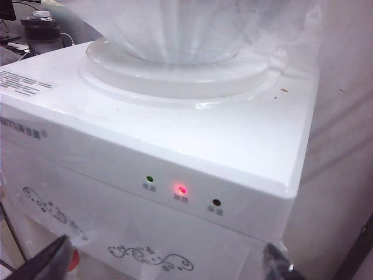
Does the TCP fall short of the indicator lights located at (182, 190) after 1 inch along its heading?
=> Yes.
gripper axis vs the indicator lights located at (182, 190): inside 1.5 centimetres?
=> No.
